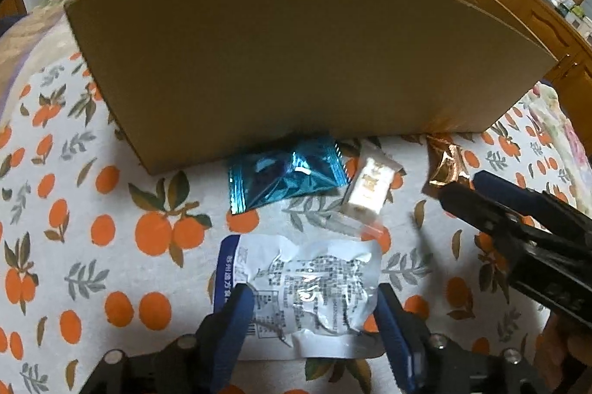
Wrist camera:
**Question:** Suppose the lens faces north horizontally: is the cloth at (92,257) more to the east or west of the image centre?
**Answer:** West.

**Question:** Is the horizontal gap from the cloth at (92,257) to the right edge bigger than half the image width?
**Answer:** Yes.

